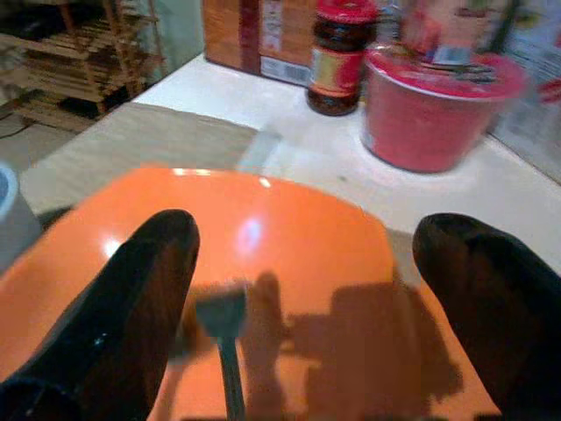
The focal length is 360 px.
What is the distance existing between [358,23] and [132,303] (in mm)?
350

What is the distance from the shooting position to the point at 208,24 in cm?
44.7

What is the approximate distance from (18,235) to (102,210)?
0.04 meters

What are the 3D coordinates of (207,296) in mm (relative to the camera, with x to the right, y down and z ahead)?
(-36, 45, 177)

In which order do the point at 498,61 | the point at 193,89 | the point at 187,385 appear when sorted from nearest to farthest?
the point at 187,385 → the point at 498,61 → the point at 193,89

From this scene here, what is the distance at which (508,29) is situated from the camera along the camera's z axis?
1.043 feet

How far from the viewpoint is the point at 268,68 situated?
446 mm

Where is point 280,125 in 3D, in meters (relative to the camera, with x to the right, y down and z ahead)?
(0.000, -0.086, 0.381)

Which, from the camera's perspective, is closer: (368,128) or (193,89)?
(368,128)

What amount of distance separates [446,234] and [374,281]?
0.306ft

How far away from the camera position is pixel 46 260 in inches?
7.16

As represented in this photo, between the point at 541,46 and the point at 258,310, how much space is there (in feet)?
1.03

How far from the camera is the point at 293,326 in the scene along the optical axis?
18.7 centimetres

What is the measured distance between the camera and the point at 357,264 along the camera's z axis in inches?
7.20

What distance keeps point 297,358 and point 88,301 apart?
0.444ft

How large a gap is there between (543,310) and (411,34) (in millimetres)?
299

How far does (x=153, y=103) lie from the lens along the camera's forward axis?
40.1cm

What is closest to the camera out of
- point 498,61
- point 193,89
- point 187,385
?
point 187,385

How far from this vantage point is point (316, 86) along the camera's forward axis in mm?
384

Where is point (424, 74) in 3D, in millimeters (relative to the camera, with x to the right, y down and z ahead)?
(116, -105, 285)

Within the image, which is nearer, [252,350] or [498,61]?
[252,350]

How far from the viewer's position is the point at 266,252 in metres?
0.20
